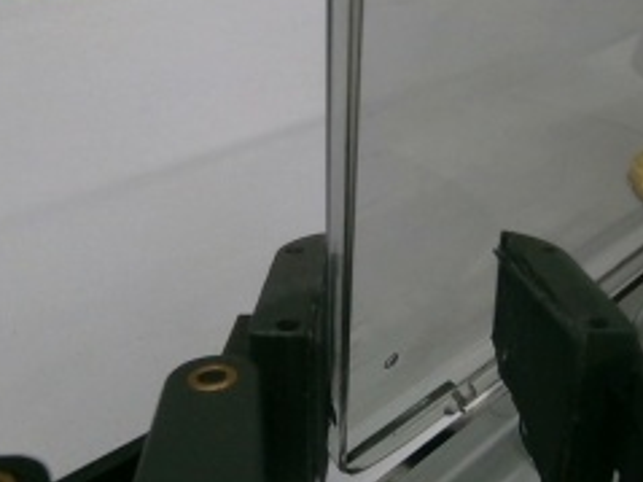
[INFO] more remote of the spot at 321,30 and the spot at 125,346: The spot at 321,30
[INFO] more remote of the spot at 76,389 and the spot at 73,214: The spot at 73,214
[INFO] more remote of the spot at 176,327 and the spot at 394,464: The spot at 176,327
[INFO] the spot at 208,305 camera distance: 18.8 cm
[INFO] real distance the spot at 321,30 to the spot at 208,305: 19.2 cm
